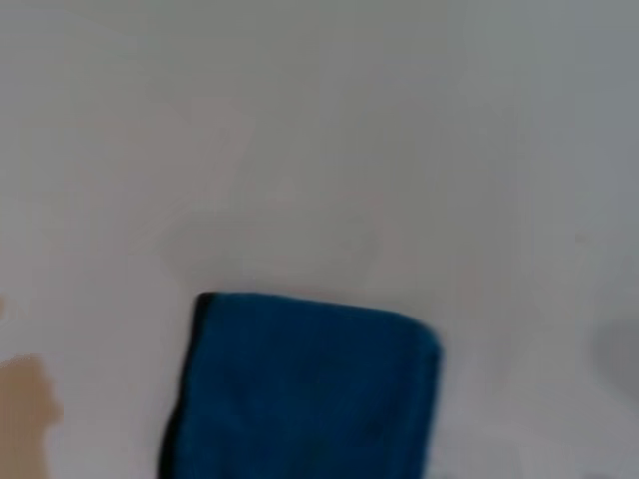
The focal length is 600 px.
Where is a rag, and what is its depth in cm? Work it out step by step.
Location: (305, 383)
Edge pixels: (181, 386), (437, 386)
Span in pixels = 437 - 181 = 256 px
True span: about 11.9 cm
Distance = focal length * true span / span in pixels = 600 * 11.9 / 256 = 27.9 cm
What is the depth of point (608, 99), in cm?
32.2
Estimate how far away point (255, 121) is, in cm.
35.5
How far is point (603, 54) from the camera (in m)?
0.335
